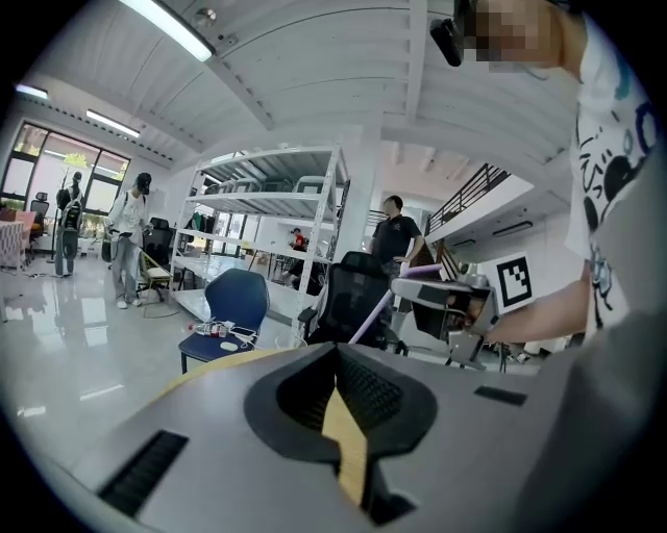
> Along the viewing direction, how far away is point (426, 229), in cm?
Maybe 670.8 cm.
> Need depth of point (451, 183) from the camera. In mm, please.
The depth is 6215 mm.
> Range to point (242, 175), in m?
That's 1.697 m.
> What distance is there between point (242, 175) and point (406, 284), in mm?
My estimate is 2298 mm.
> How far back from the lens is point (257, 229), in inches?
It's 285.3 in away.
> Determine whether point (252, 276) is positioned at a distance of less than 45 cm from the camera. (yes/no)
No
